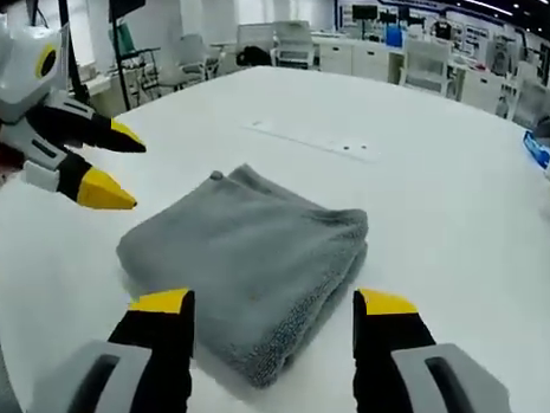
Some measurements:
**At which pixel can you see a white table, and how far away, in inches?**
(442,201), 11 inches

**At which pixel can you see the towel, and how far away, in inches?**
(247,259), 8 inches

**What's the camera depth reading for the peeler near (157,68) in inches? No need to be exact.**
No peeler in view.

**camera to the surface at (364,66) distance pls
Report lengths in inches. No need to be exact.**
89 inches.

